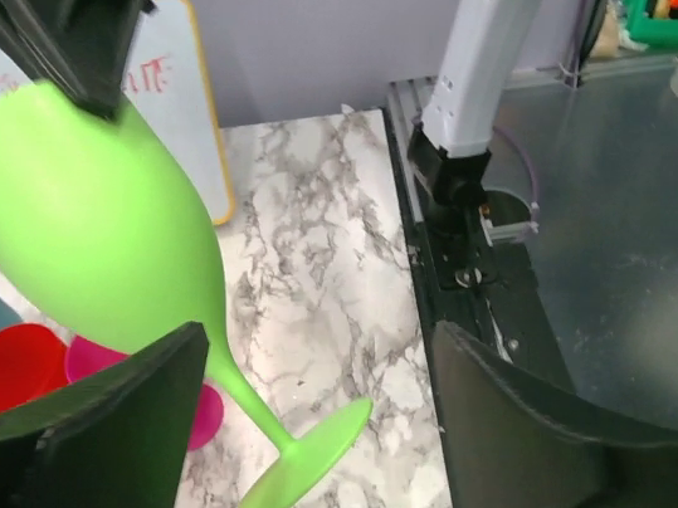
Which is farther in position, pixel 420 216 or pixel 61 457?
pixel 420 216

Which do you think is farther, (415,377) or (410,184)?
(410,184)

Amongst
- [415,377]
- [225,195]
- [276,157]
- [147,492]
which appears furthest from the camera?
[276,157]

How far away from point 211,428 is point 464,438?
0.449m

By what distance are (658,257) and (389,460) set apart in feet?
1.328

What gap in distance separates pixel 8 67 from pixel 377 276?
51.1 centimetres

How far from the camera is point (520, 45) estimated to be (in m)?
0.431

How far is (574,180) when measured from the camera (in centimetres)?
67.1

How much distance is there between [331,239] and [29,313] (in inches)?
15.68

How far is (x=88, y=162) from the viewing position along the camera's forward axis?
0.173 meters

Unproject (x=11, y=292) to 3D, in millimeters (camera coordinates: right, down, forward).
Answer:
(-434, 51, 649)

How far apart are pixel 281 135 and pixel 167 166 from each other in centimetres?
61.2

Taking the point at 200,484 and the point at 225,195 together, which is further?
the point at 225,195

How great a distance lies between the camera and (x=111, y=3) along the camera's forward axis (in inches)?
8.26

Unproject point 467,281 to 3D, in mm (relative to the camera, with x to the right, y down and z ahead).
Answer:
(152, 32, 584)

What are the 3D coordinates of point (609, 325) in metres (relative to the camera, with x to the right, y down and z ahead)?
(0.300, 0.079, 0.539)

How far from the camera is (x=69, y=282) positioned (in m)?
0.173

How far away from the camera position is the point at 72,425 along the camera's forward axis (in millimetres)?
75

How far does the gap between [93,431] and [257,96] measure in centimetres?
80.3

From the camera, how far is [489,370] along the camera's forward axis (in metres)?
0.102

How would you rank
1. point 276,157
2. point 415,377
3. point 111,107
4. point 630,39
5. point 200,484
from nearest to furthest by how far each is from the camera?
point 111,107 < point 200,484 < point 415,377 < point 276,157 < point 630,39

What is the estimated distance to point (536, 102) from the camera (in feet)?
2.541

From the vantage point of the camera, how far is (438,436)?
485 mm
